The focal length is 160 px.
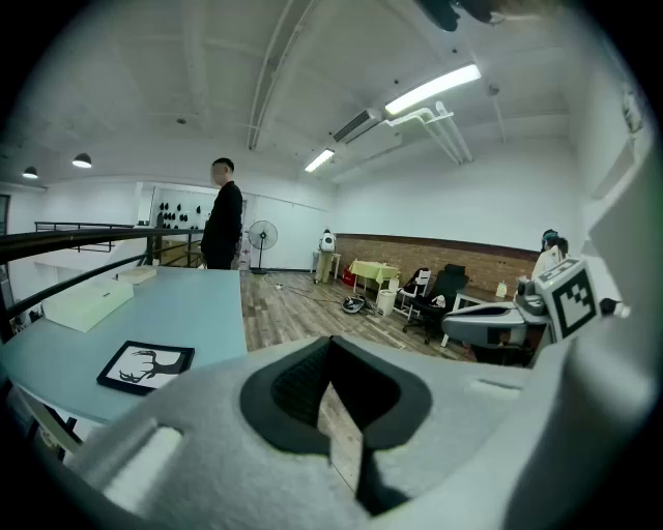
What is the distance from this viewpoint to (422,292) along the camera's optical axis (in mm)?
2501

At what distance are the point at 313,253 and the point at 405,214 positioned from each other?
10.368 ft

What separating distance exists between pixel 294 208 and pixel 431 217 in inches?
148.38

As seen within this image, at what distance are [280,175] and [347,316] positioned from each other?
4303 millimetres

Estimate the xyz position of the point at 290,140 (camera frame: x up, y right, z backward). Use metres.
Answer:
(3.027, -0.991, -3.222)

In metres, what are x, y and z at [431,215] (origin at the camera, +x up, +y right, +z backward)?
(0.883, 1.915, -2.601)

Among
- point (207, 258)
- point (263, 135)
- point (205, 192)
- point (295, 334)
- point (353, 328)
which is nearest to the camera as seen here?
point (207, 258)

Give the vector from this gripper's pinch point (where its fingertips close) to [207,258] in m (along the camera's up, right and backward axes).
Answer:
(0.088, -1.128, -1.097)

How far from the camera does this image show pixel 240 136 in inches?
119.99

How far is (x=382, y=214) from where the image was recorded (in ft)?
11.854

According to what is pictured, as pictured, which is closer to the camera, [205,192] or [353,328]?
[353,328]

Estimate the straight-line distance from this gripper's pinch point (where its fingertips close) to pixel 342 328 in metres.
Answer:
2.053

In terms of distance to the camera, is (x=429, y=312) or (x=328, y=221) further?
(x=328, y=221)

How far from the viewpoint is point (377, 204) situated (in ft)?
12.319

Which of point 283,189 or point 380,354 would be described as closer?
point 380,354

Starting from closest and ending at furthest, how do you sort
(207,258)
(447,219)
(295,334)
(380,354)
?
(380,354)
(207,258)
(295,334)
(447,219)

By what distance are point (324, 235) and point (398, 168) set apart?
8.075 feet

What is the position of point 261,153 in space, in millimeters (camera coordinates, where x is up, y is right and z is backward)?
(3151, -2000, -3768)

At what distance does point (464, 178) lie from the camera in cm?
201.8

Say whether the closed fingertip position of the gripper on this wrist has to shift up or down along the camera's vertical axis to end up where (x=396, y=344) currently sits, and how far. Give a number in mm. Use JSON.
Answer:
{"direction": "down", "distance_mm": 969}

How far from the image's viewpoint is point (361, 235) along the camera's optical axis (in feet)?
14.095

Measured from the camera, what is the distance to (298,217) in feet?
15.722

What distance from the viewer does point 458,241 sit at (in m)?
2.215

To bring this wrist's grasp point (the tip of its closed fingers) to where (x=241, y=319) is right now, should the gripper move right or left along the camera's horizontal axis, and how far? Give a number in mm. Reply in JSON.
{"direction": "left", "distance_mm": 331}

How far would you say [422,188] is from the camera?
2.736m

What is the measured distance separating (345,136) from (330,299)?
2.920m

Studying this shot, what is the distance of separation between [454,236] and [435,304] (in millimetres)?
1231
